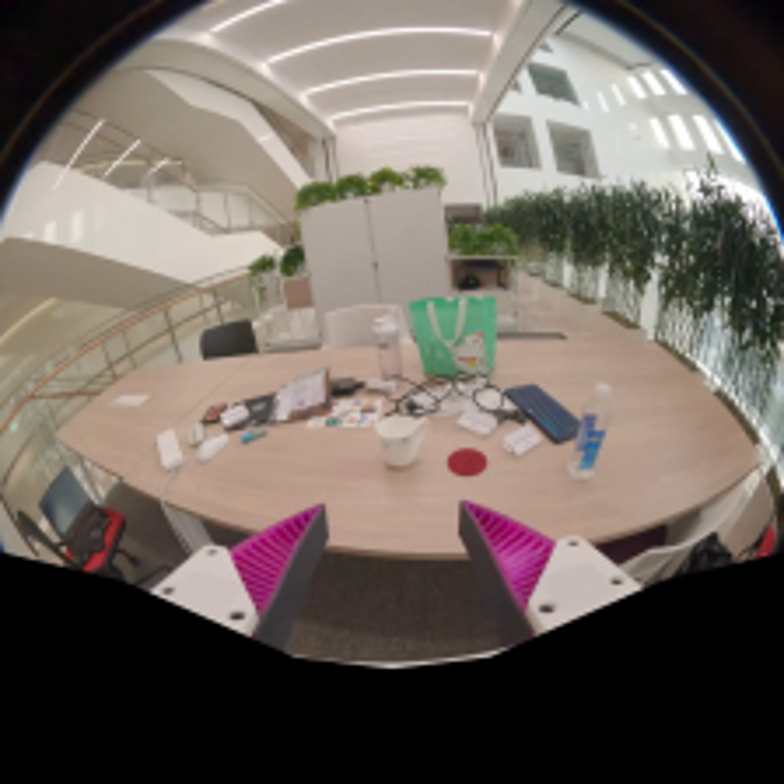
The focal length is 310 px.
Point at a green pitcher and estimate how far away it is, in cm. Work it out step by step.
Location: (449, 337)
Edge pixels: (414, 337), (495, 337)
Apparent span = 495 - 414 = 81 px
True span ~ 26.7 cm
Distance from the camera = focal length * true span / apparent span = 310 * 26.7 / 81 = 102.2 cm
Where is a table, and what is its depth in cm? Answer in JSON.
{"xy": [526, 484], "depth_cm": 57.2}
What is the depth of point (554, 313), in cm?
389.2
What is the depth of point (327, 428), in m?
0.844
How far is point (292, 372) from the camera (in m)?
1.244
